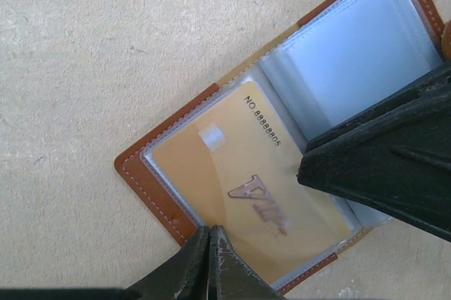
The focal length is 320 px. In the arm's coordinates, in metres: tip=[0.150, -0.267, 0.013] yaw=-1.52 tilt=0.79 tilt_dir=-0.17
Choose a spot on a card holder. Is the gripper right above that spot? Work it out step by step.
Card holder: pixel (210, 166)
Spot straight below the gripper: (206, 229)
Offset right in the picture ≈ 0.002 m
Offset up in the picture ≈ 0.030 m
Picture right, in the arm's axes = (cos(yaw), sin(yaw)) = (cos(-1.52), sin(-1.52)) = (0.051, -0.999)
Picture up, in the arm's axes = (-sin(yaw), cos(yaw)) = (0.999, 0.051)
Move = offset right * picture right + offset up * picture up = 0.002 * (0.051, -0.999) + 0.030 * (0.999, 0.051) = (0.030, 0.000) m
Goal = tip + move = (0.150, -0.267) + (0.030, 0.000) = (0.180, -0.267) m
Distance to move = sqrt(0.030^2 + 0.000^2) = 0.030 m
Lined up (within 0.02 m)? 0.030 >= 0.02, so no
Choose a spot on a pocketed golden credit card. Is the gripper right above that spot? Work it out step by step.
Pocketed golden credit card: pixel (231, 160)
Spot straight below the gripper: (206, 229)
Offset right in the picture ≈ 0.011 m
Offset up in the picture ≈ 0.033 m
Picture right, in the arm's axes = (cos(yaw), sin(yaw)) = (cos(-1.52), sin(-1.52)) = (0.051, -0.999)
Picture up, in the arm's axes = (-sin(yaw), cos(yaw)) = (0.999, 0.051)
Move = offset right * picture right + offset up * picture up = 0.011 * (0.051, -0.999) + 0.033 * (0.999, 0.051) = (0.034, -0.009) m
Goal = tip + move = (0.150, -0.267) + (0.034, -0.009) = (0.184, -0.276) m
Distance to move = sqrt(0.034^2 + (-0.009)^2) = 0.035 m
Lined up (within 0.02 m)? 0.035 >= 0.02, so no
